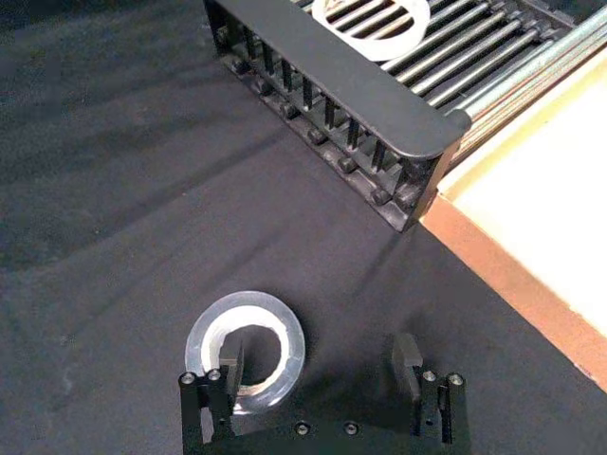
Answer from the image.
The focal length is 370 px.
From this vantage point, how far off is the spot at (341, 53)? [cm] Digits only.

19

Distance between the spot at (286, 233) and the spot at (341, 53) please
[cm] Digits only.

11

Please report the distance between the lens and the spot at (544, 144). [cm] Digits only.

26

